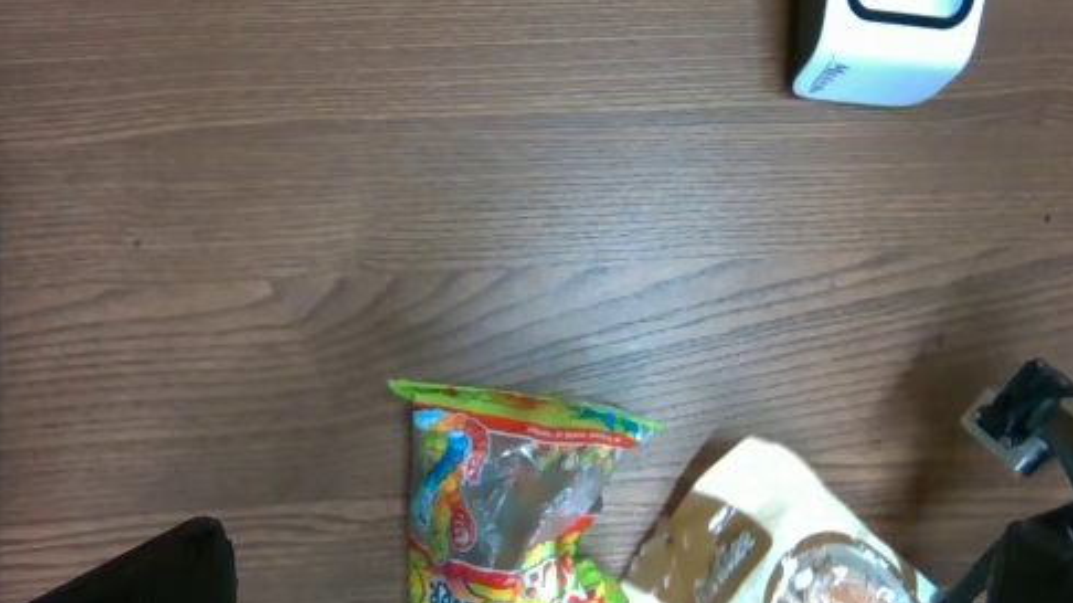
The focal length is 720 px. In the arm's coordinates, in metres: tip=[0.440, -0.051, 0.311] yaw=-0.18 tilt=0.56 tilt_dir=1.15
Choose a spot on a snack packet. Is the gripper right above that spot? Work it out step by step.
Snack packet: pixel (517, 451)
Going straight down, the gripper lands at: (519, 414)
Gap right in the image ~ -0.001 m
Gap up in the image ~ -0.018 m
Image right, in the arm's axes = (cos(yaw), sin(yaw)) = (cos(-0.18), sin(-0.18)) = (0.984, -0.179)
Image up, in the arm's axes = (-sin(yaw), cos(yaw)) = (0.179, 0.984)
Move = gap right * image right + gap up * image up = -0.001 * (0.984, -0.179) + (-0.018) * (0.179, 0.984) = (-0.004, -0.018) m
New position = tip + move = (0.440, -0.051) + (-0.004, -0.018) = (0.436, -0.069) m
Distance to move = sqrt((-0.004)**2 + (-0.018)**2) = 0.018 m
Lined up (within 0.02 m)? 0.018 < 0.02, so yes
